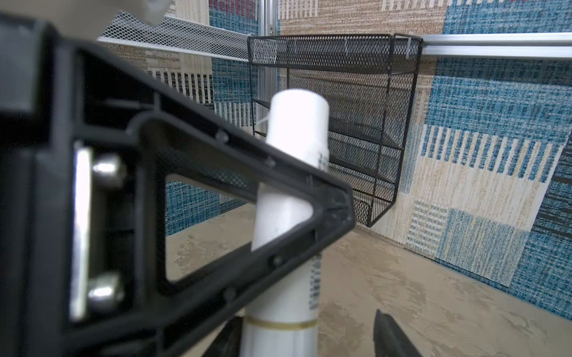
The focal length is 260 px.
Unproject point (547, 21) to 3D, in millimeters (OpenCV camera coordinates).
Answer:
(384, -216, 350)

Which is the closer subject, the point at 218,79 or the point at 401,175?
the point at 401,175

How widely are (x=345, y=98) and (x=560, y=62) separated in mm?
360

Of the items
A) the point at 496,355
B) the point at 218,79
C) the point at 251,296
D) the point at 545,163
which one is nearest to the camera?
the point at 251,296

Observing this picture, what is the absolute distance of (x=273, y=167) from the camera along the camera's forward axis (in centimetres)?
7.7

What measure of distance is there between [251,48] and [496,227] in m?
0.592

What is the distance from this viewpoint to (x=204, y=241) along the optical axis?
0.555 metres

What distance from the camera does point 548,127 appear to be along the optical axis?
376 mm

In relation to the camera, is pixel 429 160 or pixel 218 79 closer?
pixel 429 160

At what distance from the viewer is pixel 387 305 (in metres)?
0.401

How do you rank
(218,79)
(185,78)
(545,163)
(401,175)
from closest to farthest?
(545,163), (401,175), (185,78), (218,79)

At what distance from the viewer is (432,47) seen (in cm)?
42.5

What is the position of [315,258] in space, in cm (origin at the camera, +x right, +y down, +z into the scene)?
(1.0, 2.4, 8.2)

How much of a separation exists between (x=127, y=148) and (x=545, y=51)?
50.1cm

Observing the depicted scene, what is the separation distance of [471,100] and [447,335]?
0.368 meters

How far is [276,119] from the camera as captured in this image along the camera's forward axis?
0.310ft

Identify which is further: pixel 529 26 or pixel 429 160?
pixel 429 160

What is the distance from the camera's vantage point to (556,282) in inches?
15.75

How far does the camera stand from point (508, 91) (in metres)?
0.400

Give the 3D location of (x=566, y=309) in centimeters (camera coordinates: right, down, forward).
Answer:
(48.2, 21.1, 39.6)

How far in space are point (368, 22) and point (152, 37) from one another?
0.409 meters

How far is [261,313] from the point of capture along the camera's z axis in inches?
3.15

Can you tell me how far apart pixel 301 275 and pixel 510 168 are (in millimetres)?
518
